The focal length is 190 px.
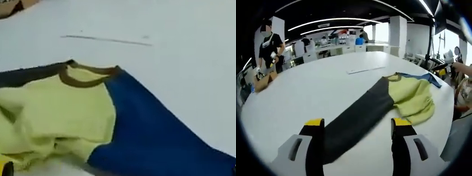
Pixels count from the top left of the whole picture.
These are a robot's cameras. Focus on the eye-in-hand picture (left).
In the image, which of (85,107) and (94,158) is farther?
(85,107)

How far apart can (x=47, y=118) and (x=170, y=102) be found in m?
0.180

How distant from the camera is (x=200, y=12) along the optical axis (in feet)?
1.929

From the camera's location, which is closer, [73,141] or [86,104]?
[73,141]

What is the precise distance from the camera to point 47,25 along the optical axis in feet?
2.305

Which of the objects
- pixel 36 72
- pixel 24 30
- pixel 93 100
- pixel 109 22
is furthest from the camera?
pixel 24 30

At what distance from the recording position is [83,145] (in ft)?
0.691

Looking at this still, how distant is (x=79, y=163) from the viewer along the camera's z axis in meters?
0.226

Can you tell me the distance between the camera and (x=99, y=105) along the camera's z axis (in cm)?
29.4

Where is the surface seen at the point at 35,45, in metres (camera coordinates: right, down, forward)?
(-0.265, -0.136, 0.558)

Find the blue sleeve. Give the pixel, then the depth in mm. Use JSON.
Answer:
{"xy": [171, 151], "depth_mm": 215}

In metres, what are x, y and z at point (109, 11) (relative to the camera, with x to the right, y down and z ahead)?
(-0.032, -0.303, 0.704)

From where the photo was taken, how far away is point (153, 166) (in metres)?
0.189

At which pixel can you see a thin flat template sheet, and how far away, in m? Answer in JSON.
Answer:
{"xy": [106, 38], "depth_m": 0.500}

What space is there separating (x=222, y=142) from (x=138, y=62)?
0.230 meters

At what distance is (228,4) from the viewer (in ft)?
2.097

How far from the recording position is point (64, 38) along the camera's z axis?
55.0 centimetres

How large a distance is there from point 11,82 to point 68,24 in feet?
1.131

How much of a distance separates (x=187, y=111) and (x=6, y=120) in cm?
30.3
